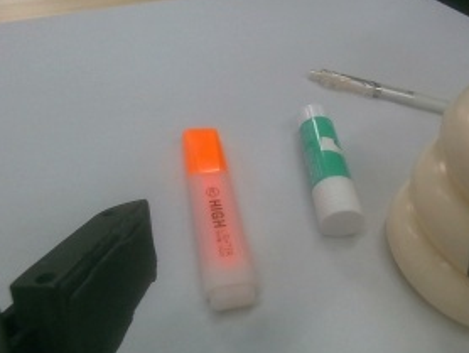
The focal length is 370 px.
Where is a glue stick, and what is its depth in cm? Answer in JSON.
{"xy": [339, 215], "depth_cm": 20.2}
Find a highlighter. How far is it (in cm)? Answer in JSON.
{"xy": [228, 272], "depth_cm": 17.4}
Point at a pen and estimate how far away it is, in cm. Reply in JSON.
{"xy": [334, 80], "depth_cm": 32.0}
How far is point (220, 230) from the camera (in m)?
0.188
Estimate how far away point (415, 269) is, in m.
0.186
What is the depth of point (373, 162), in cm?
26.7
